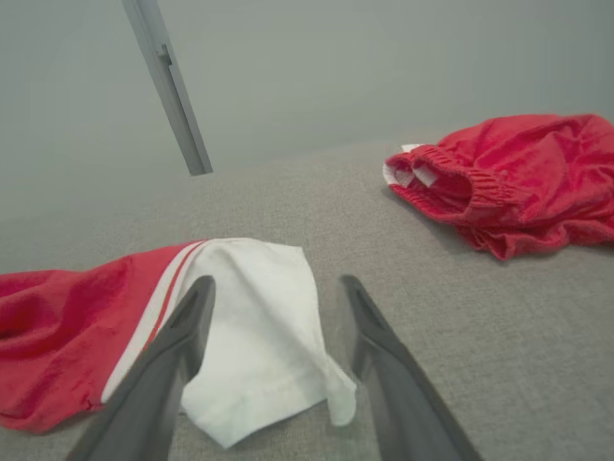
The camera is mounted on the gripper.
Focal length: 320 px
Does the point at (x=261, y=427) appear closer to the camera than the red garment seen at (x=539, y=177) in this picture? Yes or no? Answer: Yes
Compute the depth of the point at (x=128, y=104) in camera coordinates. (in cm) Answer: Roughly 63.1 cm.
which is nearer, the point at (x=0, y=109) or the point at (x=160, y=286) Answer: The point at (x=160, y=286) is closer.
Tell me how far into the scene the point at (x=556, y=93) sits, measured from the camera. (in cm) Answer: That's 72.2 cm.
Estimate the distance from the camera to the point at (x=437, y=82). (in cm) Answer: It's roughly 68.2 cm from the lens.
